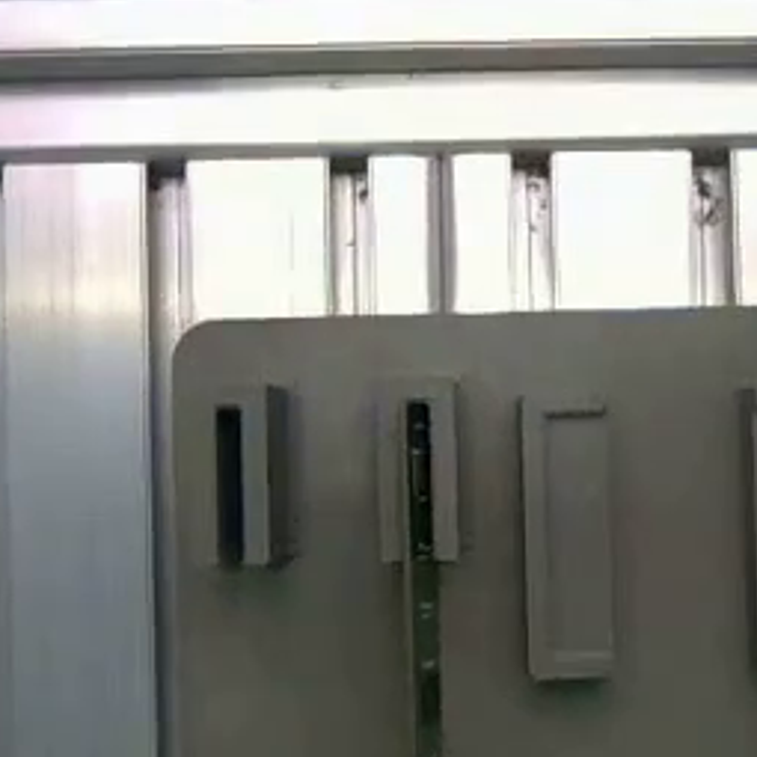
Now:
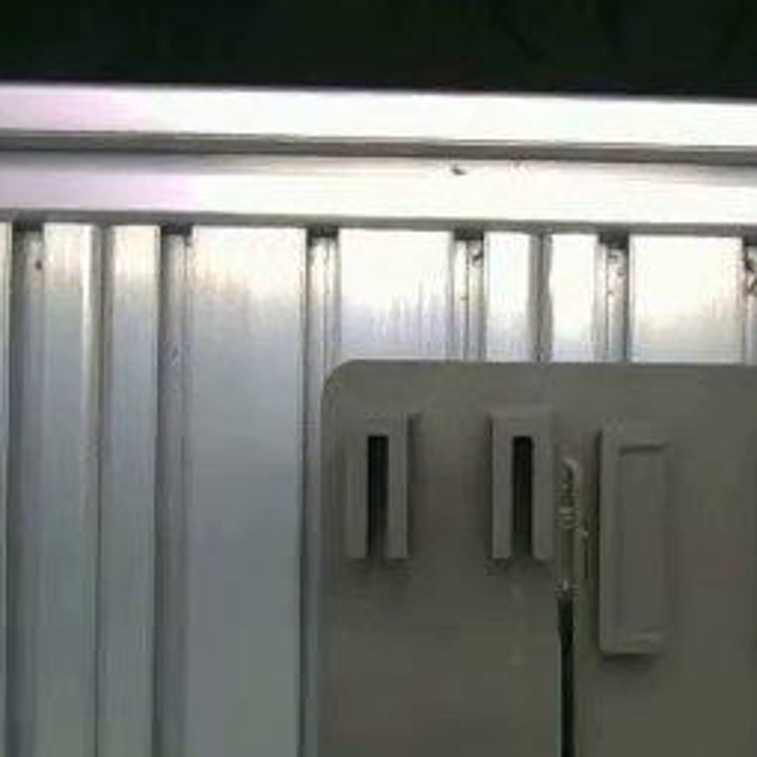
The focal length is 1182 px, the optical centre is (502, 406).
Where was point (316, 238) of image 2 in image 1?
[162, 179]
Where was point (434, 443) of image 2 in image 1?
[311, 421]
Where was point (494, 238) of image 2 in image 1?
[381, 166]
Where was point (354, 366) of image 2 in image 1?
[207, 328]
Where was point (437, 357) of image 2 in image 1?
[313, 314]
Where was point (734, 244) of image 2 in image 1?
[683, 161]
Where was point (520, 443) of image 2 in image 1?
[415, 411]
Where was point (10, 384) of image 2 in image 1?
out of view
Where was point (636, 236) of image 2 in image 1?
[559, 154]
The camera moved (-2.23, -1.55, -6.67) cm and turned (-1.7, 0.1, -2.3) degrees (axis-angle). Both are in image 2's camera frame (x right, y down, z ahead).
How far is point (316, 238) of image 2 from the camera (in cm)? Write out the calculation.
Same point in image 1: (162, 179)
Lens distortion: small
Without the rotation = (162, 179) rotated by (1.7, -0.1, 2.3) degrees = (168, 129)
Parallax in x = 168 - 316 = -148 px
Pixels from centre = 168 - 502 = -334 px
Depth = (focal length · move right - pixels from centre · move ahead) / parallax = (1182 · (-2.23) - (-334) · (-6.67)) / (-148) = (-2635.86 - 2227.78) / (-148) = -4863.64 / (-148) = 32.9 cm
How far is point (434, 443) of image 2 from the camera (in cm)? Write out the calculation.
Same point in image 1: (311, 421)
Lens distortion: small
Without the rotation = (311, 421) rotated by (1.7, -0.1, 2.3) degrees = (309, 378)
Parallax in x = 309 - 434 = -125 px
Pixels from centre = 309 - 502 = -193 px
Depth = (focal length · move right - pixels from centre · move ahead) / parallax = (1182 · (-2.23) - (-193) · (-6.67)) / (-125) = (-2635.86 - 1287.31) / (-125) = -3923.17 / (-125) = 31.4 cm
